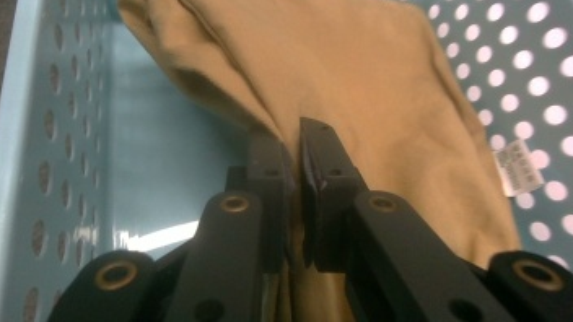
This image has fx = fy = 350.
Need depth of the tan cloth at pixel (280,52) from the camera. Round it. Approx. 13 centimeters
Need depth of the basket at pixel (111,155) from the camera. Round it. Approx. 17 centimeters
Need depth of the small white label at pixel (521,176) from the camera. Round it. Approx. 17 centimeters
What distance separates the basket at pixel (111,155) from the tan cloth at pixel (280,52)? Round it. Approx. 9 centimeters
